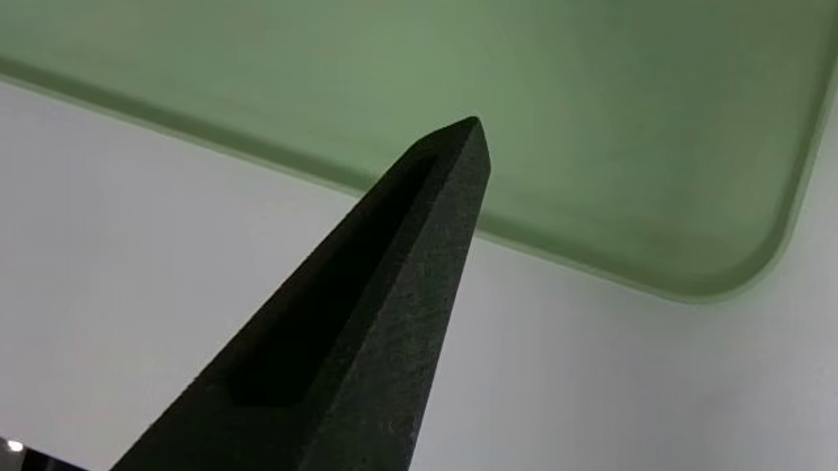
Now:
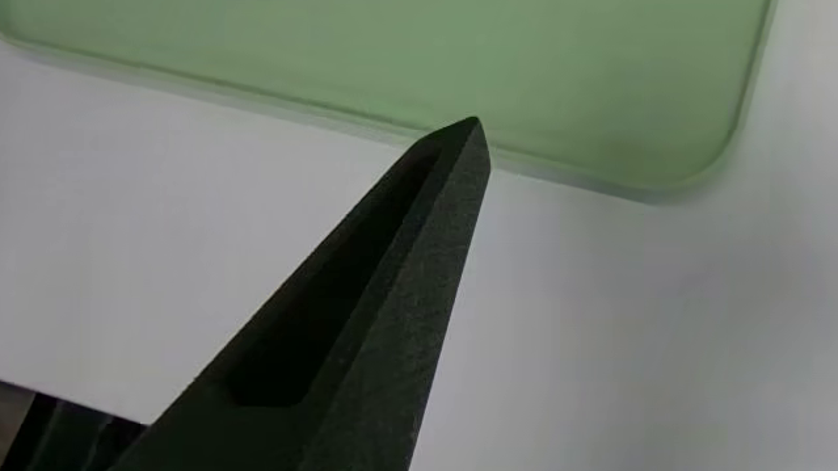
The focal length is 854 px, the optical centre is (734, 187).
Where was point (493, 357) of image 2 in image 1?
[503, 459]
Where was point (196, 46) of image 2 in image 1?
[143, 56]
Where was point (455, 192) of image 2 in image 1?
on the gripper
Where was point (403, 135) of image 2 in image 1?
hidden
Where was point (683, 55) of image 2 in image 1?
[724, 116]
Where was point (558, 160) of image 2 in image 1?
[571, 239]
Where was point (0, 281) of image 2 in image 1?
out of view
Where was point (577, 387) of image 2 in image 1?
out of view
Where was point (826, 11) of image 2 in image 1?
out of view
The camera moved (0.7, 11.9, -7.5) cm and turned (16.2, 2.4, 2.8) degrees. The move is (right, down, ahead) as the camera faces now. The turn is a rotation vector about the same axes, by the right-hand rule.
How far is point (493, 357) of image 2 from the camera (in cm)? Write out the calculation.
Same point in image 1: (503, 459)
Lens distortion: small
Without the rotation = (503, 459) rotated by (-16.2, -2.4, -2.8) degrees = (448, 781)
Parallax in y = 781 - 357 = 424 px
Pixels from centre = 781 - 187 = 594 px
Depth = (focal length * move down - pixels from centre * move ahead) / parallax = (854 * 11.9 - 594 * (-7.5)) / 424 = (10162.6 - (-4455)) / 424 = 14617.6 / 424 = 34.5 cm
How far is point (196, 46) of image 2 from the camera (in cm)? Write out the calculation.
Same point in image 1: (143, 56)
Lens distortion: small
Without the rotation = (143, 56) rotated by (-16.2, -2.4, -2.8) degrees = (87, 330)
Parallax in y = 330 - 46 = 284 px
Pixels from centre = 330 - 187 = 143 px
Depth = (focal length * move down - pixels from centre * move ahead) / parallax = (854 * 11.9 - 143 * (-7.5)) / 284 = (10162.6 - (-1072.5)) / 284 = 11235.1 / 284 = 39.6 cm
